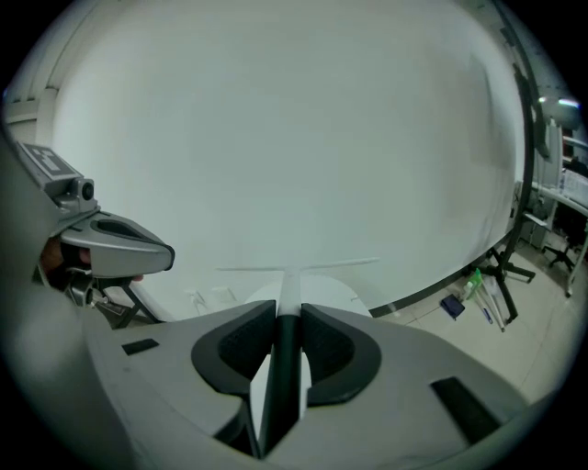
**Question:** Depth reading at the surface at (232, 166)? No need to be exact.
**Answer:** 37cm

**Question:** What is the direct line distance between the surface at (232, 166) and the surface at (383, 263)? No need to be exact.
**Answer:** 68cm

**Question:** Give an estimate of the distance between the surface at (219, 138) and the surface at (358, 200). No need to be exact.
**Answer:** 48cm

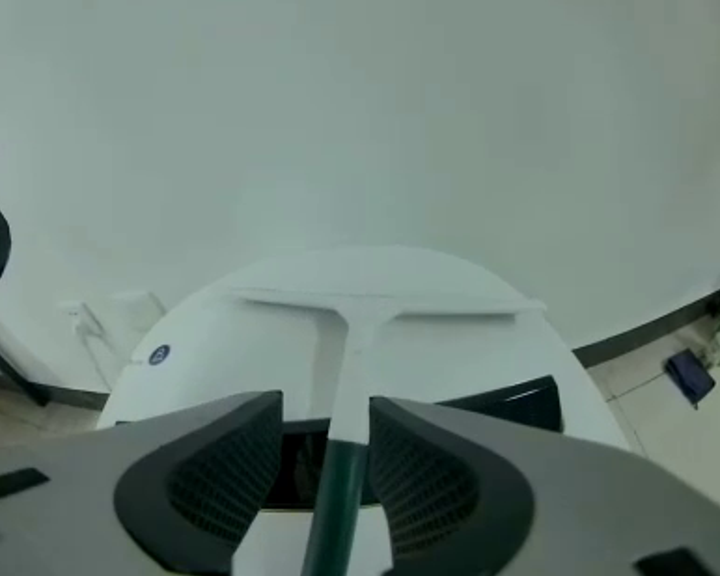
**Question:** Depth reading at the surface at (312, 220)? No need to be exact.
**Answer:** 35cm

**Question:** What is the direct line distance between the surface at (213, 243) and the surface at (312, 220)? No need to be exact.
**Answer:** 14cm

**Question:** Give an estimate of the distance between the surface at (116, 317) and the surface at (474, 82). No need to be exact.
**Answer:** 67cm

